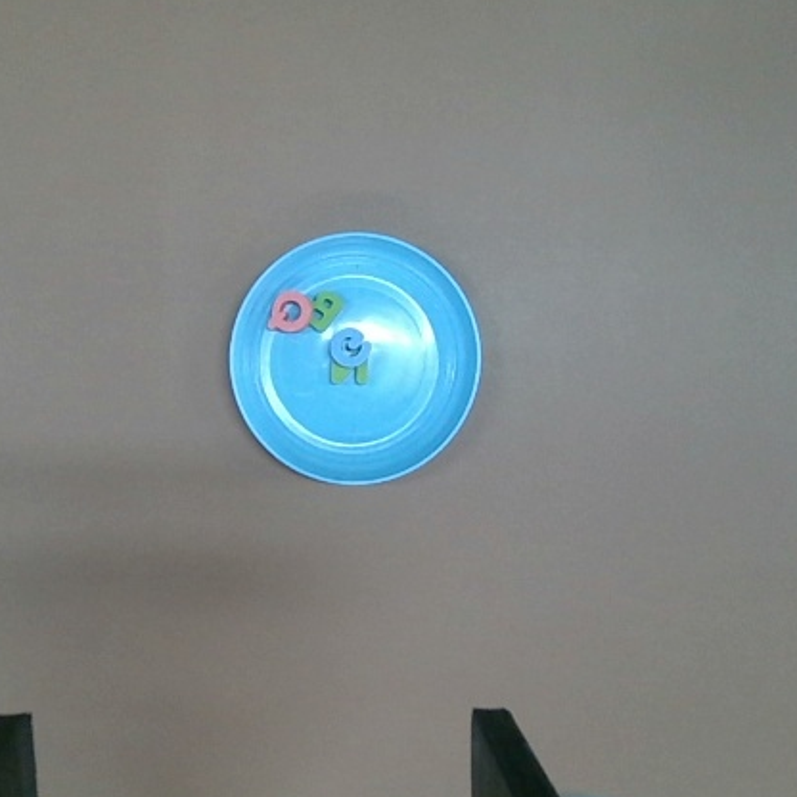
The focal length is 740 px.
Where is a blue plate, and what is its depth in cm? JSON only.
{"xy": [357, 422], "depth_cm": 60.5}
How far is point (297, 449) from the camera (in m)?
0.601
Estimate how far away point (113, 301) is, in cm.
60.9
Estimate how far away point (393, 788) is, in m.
0.640
